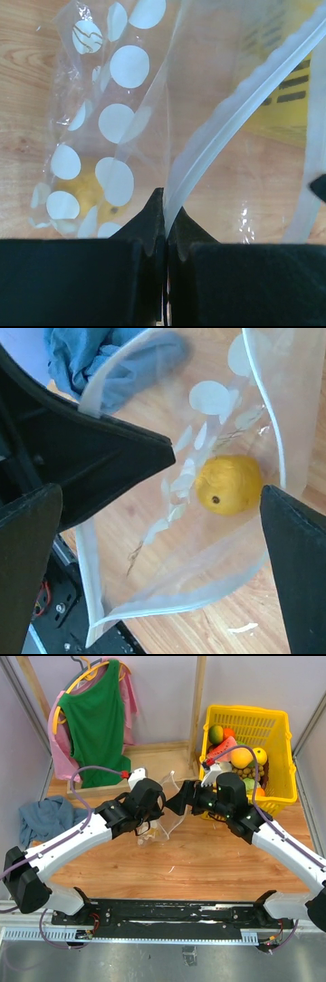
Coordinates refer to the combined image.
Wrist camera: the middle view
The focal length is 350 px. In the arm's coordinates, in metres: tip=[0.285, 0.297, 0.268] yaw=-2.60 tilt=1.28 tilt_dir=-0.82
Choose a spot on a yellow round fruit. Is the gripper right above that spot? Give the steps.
Yellow round fruit: pixel (228, 484)
Going straight down, the gripper lands at: (311, 541)
Error right in the image ≈ -0.063 m
Error up in the image ≈ 0.055 m
Image right, in the arm's axes = (cos(yaw), sin(yaw)) = (cos(-2.60), sin(-2.60)) = (-0.857, -0.516)
Image up, in the arm's axes = (-sin(yaw), cos(yaw)) = (0.516, -0.857)
Move = error right · image right + error up · image up = -0.063 · (-0.857, -0.516) + 0.055 · (0.516, -0.857) = (0.082, -0.015) m
Goal = tip + move = (0.285, 0.297) + (0.082, -0.015) = (0.367, 0.282) m
Distance to move = √(0.082² + (-0.015)²) = 0.083 m
Lined up (within 0.02 m)? 0.083 ≥ 0.02, so no
